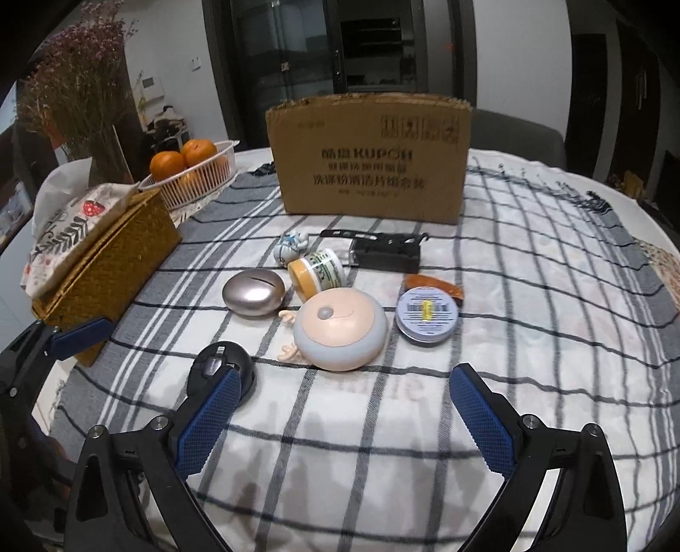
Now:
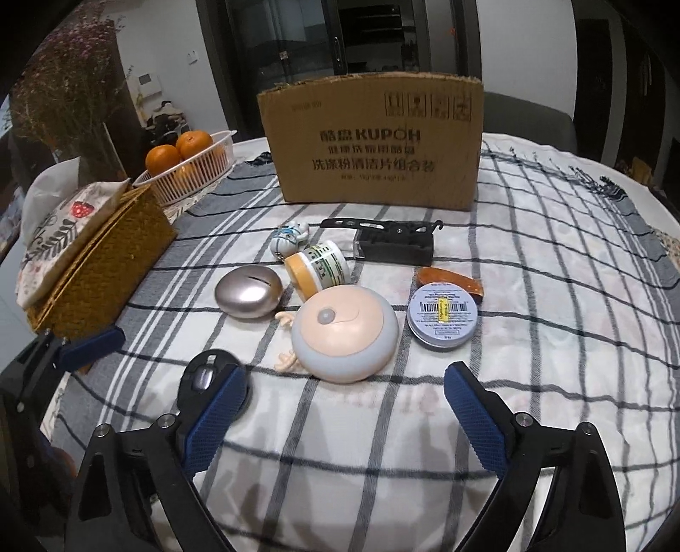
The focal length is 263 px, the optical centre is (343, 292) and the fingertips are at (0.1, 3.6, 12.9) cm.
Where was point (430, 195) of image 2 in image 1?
[419, 209]
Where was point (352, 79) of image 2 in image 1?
[352, 102]
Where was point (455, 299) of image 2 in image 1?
[438, 302]
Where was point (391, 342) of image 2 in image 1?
[381, 337]
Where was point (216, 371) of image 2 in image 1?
[224, 361]
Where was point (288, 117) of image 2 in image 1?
[293, 135]
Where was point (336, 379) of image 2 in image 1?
[333, 368]
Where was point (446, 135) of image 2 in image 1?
[435, 156]
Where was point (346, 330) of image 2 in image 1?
[342, 326]
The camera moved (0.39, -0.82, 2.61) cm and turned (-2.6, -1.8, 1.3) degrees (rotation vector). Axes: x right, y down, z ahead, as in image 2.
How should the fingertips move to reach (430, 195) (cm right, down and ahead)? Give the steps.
Match in image 1: (419, 209)
Lens distortion: small
Without the rotation = (419, 209) rotated by (2.6, 1.8, -1.3) degrees = (427, 193)
Parallax in x = 427 - 430 = -3 px, too small to triangulate
Depth ≈ 26.2 cm
Right of the camera ≈ 9.5 cm
Down from the camera ≈ -10.7 cm
From the fingertips = (right, down, depth) - fingertips = (9.5, -10.7, 26.2) - (0.1, 3.6, 12.9) = (9.4, -14.3, 13.3) cm
Between the fingers? no
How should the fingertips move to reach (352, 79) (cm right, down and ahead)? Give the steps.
Match in image 1: (352, 102)
Lens distortion: too large to triangulate
Depth ≈ 18.0 cm
Right of the camera ≈ 0.8 cm
Down from the camera ≈ -19.4 cm
From the fingertips = (right, down, depth) - fingertips = (0.8, -19.4, 18.0) - (0.1, 3.6, 12.9) = (0.7, -23.0, 5.1) cm
Between the fingers? no
